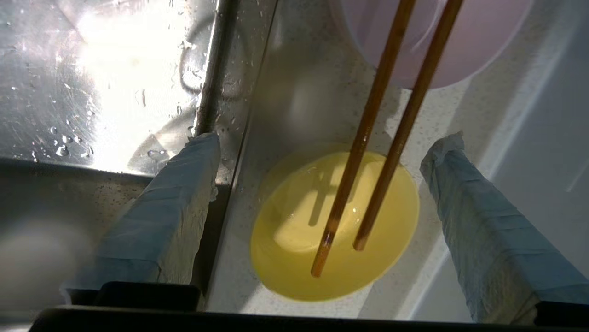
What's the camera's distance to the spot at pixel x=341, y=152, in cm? 21.0cm
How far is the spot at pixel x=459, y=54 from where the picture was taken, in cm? 17.6cm
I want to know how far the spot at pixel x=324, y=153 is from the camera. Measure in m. 0.209m
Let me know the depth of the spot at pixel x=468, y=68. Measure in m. 0.171m
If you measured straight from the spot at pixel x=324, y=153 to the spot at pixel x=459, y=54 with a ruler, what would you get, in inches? 4.0in
